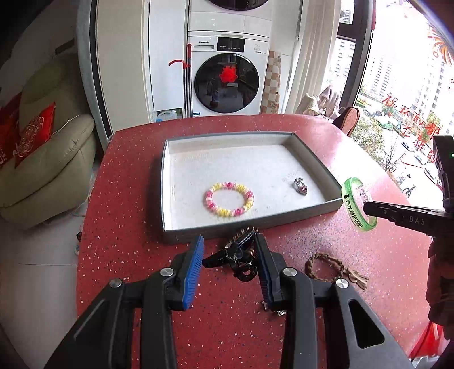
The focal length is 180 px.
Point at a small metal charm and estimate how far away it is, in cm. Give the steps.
Location: (301, 188)
Opposite edges: (295, 178), (305, 195)
Size in pixels = √((305 - 295)² + (195 - 178)²) = 20 px
Physical size ≈ 3.4 cm
Depth = focal length · physical size / size in pixels = 180 · 3.4 / 20 = 30.6 cm
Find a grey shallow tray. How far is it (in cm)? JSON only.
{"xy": [265, 162], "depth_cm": 34.4}
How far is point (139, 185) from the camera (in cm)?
28.8
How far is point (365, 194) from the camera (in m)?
0.198
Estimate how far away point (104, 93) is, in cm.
66.6
